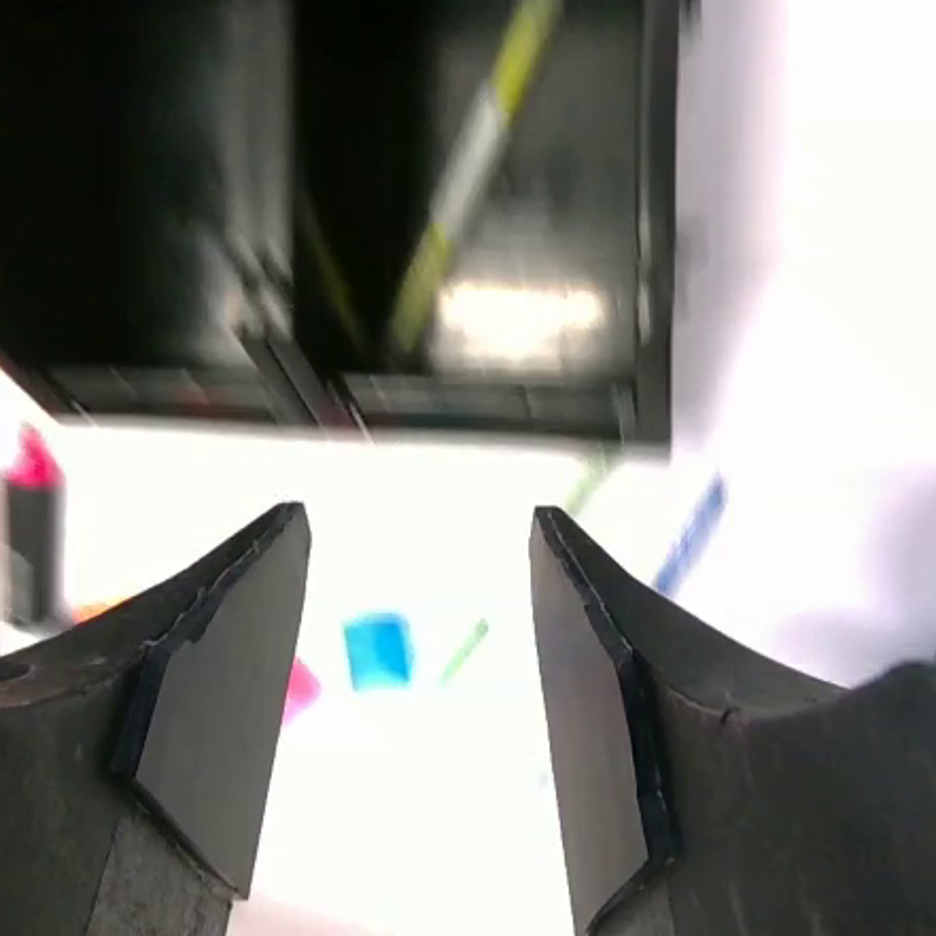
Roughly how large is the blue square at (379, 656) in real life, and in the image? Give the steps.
True size ≈ 2.9 cm
Opposite edges: (374, 614), (384, 685)
Size in pixels = √((384 - 374)² + (685 - 614)²) = 72 px
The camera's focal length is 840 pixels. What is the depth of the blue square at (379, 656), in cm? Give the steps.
Depth = focal length · true size / size in pixels = 840 · 2.9 / 72 = 33.8 cm
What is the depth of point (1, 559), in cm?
37.0
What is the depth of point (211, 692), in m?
0.092
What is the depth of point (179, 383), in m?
0.297
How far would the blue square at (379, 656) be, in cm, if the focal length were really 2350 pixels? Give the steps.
Depth = focal length · true size / size in pixels = 2350 · 2.9 / 72 = 94.7 cm
